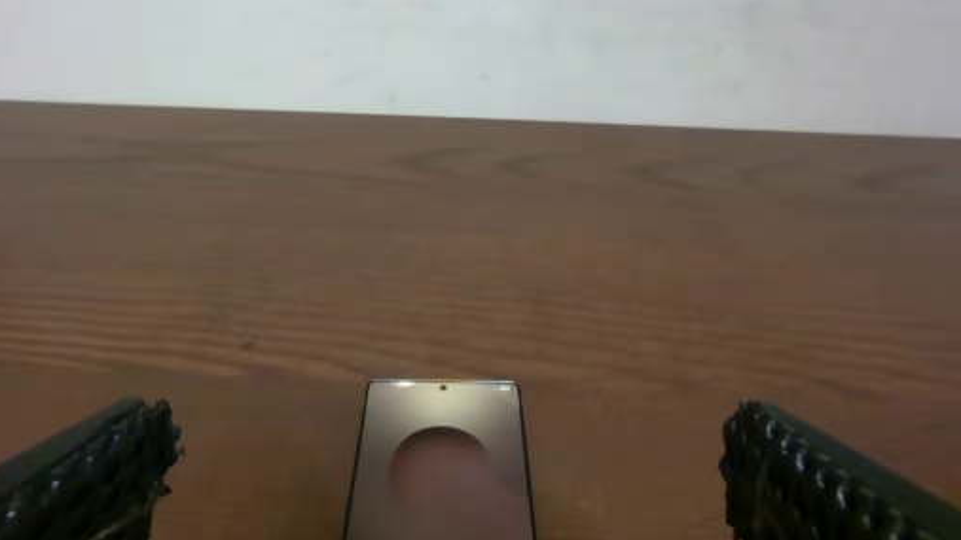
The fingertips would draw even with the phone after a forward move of 115 mm.
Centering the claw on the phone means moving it 4 mm to the left and 154 mm down.
